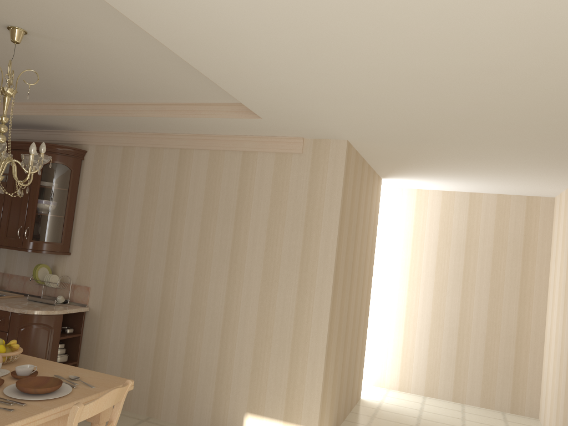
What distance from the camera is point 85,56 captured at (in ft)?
9.74

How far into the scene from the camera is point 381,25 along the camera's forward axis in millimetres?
1931

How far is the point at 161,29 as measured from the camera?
2197 millimetres

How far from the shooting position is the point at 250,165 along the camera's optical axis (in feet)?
13.8

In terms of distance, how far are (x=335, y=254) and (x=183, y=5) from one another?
2377 mm

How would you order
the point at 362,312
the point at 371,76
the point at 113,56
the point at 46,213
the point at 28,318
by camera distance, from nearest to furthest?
1. the point at 371,76
2. the point at 113,56
3. the point at 28,318
4. the point at 46,213
5. the point at 362,312

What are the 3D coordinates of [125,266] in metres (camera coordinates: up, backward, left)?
(-0.49, -4.52, 1.46)

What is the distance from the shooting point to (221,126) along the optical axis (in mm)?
3963

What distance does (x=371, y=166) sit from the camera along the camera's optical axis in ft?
16.3

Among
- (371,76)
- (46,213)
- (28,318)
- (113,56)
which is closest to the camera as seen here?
(371,76)

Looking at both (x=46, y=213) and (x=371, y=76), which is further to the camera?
(x=46, y=213)

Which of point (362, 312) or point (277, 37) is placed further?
point (362, 312)

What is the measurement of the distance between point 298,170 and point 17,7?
7.46ft

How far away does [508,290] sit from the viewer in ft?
18.8

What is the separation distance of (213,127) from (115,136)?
123 cm

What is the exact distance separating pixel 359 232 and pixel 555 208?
2530 mm

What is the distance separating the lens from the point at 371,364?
615cm

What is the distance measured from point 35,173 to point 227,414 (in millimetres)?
2800

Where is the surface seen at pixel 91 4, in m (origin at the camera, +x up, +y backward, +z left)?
(0.96, -2.25, 0.88)

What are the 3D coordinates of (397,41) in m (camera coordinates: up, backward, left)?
(0.72, -2.06, -0.48)

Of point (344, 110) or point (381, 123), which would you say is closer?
point (344, 110)

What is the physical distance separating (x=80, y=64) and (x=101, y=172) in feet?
5.73

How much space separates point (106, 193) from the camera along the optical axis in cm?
467
